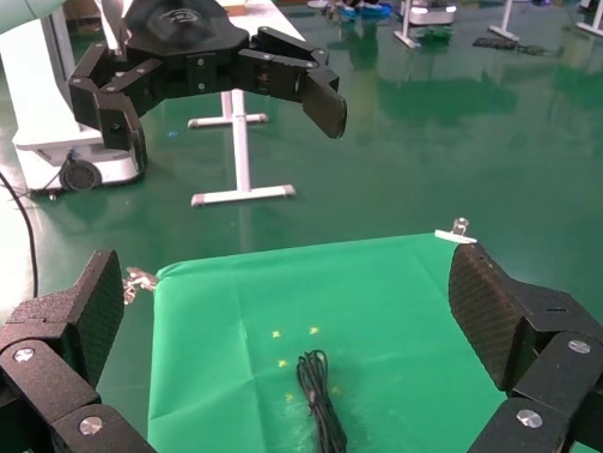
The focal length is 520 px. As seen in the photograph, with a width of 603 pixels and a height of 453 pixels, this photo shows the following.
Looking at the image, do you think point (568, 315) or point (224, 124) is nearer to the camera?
point (568, 315)

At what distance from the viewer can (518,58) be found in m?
3.384

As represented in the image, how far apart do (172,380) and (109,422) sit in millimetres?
672

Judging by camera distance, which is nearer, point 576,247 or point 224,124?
point 576,247

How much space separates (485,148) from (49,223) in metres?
1.801

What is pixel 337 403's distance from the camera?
694 mm

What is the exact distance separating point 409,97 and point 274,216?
132.6 centimetres

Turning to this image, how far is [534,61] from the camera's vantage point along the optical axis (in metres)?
3.321

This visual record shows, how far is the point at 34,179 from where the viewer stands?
2.041 metres

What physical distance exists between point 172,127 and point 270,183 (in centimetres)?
75.7

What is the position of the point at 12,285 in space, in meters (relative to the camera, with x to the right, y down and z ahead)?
(-0.897, 0.184, 1.535)

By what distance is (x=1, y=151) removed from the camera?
229.8 centimetres

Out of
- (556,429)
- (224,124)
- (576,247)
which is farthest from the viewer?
(224,124)

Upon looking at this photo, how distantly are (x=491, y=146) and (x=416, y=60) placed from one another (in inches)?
49.03

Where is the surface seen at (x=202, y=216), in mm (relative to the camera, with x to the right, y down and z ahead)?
(-359, -37, 1858)

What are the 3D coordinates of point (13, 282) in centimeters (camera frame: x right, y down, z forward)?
(-90.2, 17.4, 155.0)

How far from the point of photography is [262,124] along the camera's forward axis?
99.60 inches

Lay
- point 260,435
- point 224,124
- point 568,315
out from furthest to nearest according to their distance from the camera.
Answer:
1. point 224,124
2. point 260,435
3. point 568,315

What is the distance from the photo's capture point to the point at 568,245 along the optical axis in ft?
5.733

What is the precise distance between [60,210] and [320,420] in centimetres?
156.0

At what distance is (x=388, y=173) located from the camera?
6.990 feet

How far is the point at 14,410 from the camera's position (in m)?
0.092

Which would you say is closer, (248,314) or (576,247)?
(248,314)
